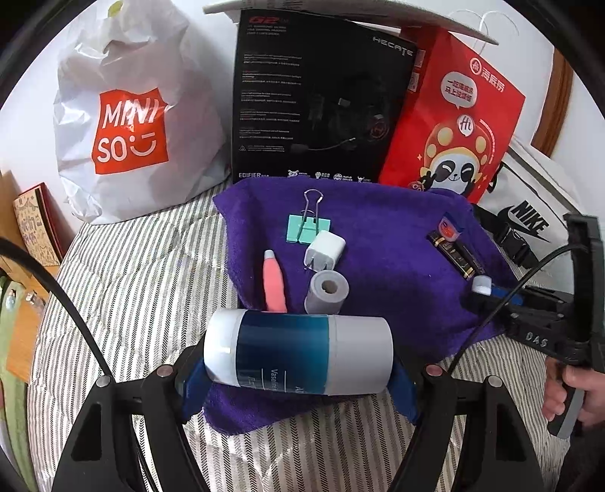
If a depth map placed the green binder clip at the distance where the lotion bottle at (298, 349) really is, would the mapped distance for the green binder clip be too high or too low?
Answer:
Too low
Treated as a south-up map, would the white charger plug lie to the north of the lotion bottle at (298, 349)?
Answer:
No
